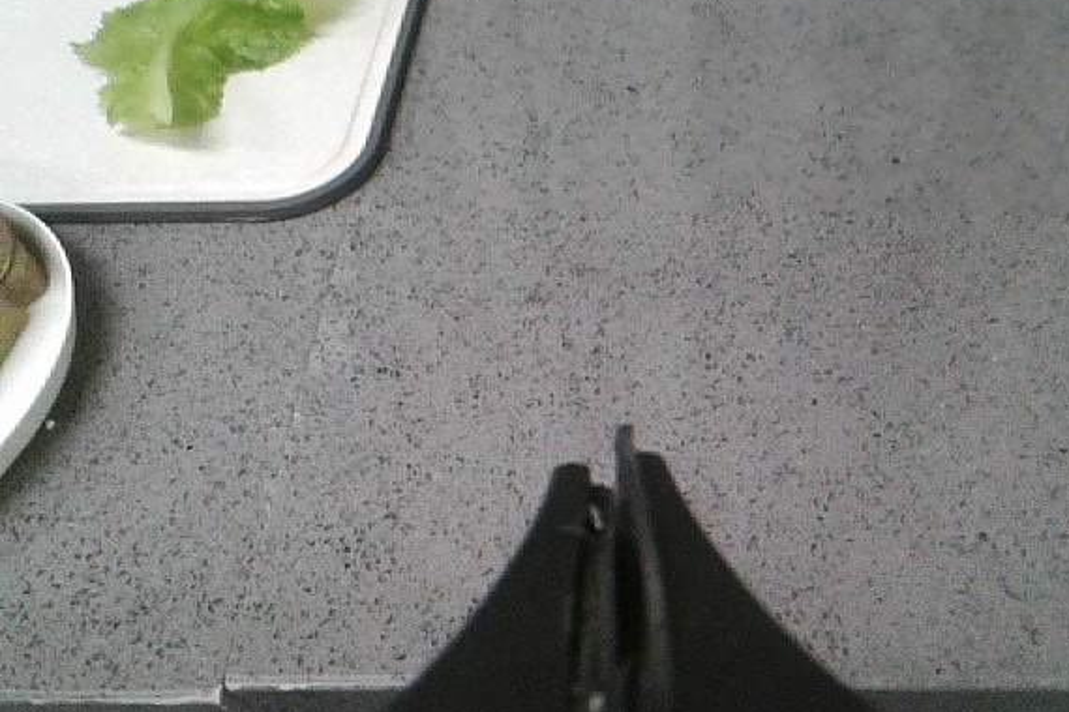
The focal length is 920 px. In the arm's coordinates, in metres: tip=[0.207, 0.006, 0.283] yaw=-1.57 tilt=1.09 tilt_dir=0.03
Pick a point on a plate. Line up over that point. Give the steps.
Plate: at (34, 366)
Where the gripper would land: below the image
Error right in the image: about -0.222 m
Error up in the image: about 0.152 m
Image right, in the arm's axes = (cos(yaw), sin(yaw)) = (cos(-1.57), sin(-1.57)) = (0.001, -1.000)
Image up, in the arm's axes = (-sin(yaw), cos(yaw)) = (1.000, 0.001)
Move = error right * image right + error up * image up = -0.222 * (0.001, -1.000) + 0.152 * (1.000, 0.001) = (0.152, 0.222) m
Goal = tip + move = (0.207, 0.006) + (0.152, 0.222) = (0.359, 0.228) m
Length of the move = sqrt(0.152^2 + 0.222^2) = 0.269 m
Already lined up (within 0.02 m)? 0.269 >= 0.02, so no
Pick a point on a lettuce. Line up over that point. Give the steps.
Lettuce: at (227, 15)
Where the gripper would land: below the image
Error right in the image: about -0.195 m
Error up in the image: about 0.352 m
Image right, in the arm's axes = (cos(yaw), sin(yaw)) = (cos(-1.57), sin(-1.57)) = (0.001, -1.000)
Image up, in the arm's axes = (-sin(yaw), cos(yaw)) = (1.000, 0.001)
Move = error right * image right + error up * image up = -0.195 * (0.001, -1.000) + 0.352 * (1.000, 0.001) = (0.352, 0.195) m
Goal = tip + move = (0.207, 0.006) + (0.352, 0.195) = (0.559, 0.201) m
Length of the move = sqrt(0.352^2 + 0.195^2) = 0.402 m
Already lined up (within 0.02 m)? 0.402 >= 0.02, so no
